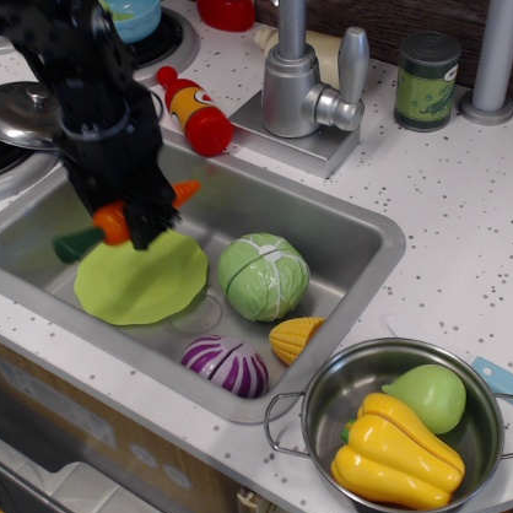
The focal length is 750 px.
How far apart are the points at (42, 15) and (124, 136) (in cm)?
12.0
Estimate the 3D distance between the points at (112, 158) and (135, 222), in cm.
4.8
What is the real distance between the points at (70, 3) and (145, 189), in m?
0.14
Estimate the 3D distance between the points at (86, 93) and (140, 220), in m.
0.09
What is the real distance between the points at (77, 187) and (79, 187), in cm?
0.2
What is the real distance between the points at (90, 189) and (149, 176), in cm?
5.6
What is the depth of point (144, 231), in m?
0.49
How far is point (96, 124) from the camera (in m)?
0.44
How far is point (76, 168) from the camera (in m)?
0.50
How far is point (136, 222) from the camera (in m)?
0.48
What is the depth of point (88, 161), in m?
0.47
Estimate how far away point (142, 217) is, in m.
0.48
